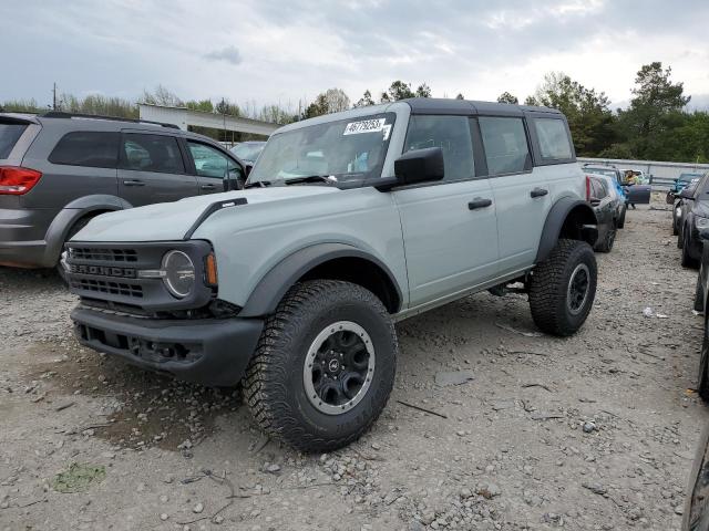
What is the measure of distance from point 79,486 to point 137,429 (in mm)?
520

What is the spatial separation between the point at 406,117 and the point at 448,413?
1886 millimetres

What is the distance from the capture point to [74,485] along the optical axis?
2479 mm

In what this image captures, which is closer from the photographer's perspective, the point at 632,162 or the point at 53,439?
the point at 53,439

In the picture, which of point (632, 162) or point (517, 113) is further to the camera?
point (632, 162)

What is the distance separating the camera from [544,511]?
2346mm

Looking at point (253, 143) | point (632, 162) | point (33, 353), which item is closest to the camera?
point (33, 353)

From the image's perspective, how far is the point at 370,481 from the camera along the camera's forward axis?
8.32 feet

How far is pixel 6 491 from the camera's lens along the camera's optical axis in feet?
7.91

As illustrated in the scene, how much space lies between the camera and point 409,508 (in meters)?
2.35

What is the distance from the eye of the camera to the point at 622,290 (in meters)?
6.66

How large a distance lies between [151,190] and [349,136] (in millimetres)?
3462

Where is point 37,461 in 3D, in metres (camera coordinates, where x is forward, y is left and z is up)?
(2.65, 1.60, -0.99)

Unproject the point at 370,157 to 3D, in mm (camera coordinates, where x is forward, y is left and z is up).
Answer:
(3289, -100, 676)

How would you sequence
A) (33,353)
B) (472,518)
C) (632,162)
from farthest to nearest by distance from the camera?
(632,162) > (33,353) > (472,518)

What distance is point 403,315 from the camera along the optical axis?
3348mm

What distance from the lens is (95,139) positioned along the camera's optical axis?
5656 millimetres

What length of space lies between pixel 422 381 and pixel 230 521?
1.81m

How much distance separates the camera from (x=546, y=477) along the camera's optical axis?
2596 millimetres

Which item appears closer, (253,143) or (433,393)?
(433,393)

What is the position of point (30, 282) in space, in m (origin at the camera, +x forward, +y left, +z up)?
(5.85, 3.60, -0.19)

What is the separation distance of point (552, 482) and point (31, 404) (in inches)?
119

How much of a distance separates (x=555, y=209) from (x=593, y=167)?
12.6 metres
